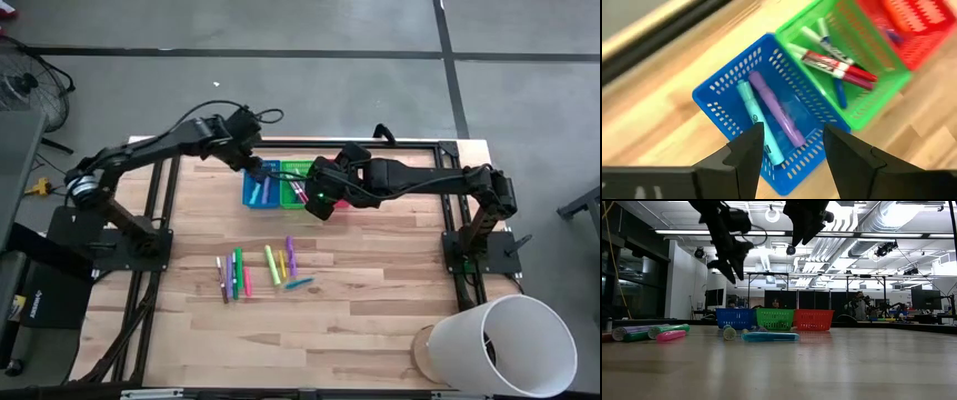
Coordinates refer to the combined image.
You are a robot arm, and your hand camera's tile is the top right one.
Query: Advance the TCP 6cm along its approach direction: would it remain short of the purple marker located at 777,108?
Options: Yes | No
Result: Yes
Query: The distance from the gripper fingertips to the teal marker located at 757,115 is what?
Options: 4.1cm | 12.9cm | 7.3cm
Result: 12.9cm
Query: Where's the purple marker located at 777,108 relative to the claw, left or right?
Options: left | right
Result: left
